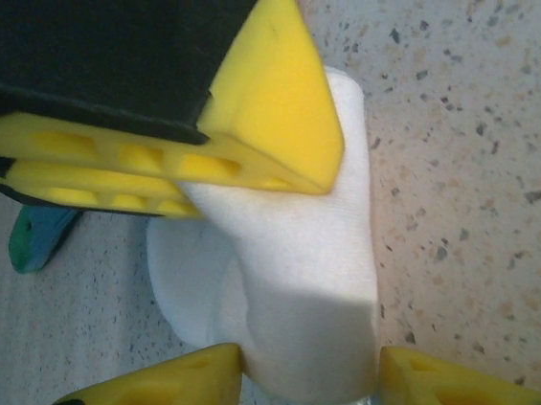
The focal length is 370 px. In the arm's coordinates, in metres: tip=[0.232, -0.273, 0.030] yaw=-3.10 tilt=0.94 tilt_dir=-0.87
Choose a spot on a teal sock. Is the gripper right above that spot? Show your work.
Teal sock: at (35, 240)
Spot straight below the gripper: (308, 366)
Error right in the picture ≈ -0.281 m
Error up in the picture ≈ 0.066 m
Picture right, in the arm's axes = (cos(yaw), sin(yaw)) = (cos(-3.10), sin(-3.10)) = (-0.999, -0.042)
Picture up, in the arm's axes = (-sin(yaw), cos(yaw)) = (0.042, -0.999)
Move = error right × picture right + error up × picture up = -0.281 × (-0.999, -0.042) + 0.066 × (0.042, -0.999) = (0.283, -0.054) m
Goal = tip + move = (0.232, -0.273) + (0.283, -0.054) = (0.515, -0.327) m
Distance to move = √(0.283² + (-0.054)²) = 0.288 m
Lined up (within 0.02 m)? 0.288 ≥ 0.02, so no
